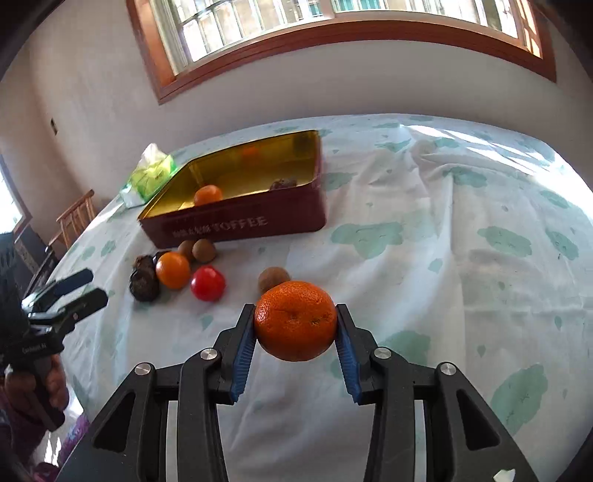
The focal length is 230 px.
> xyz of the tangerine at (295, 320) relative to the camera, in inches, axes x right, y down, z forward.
(0.0, 1.2, 3.8)
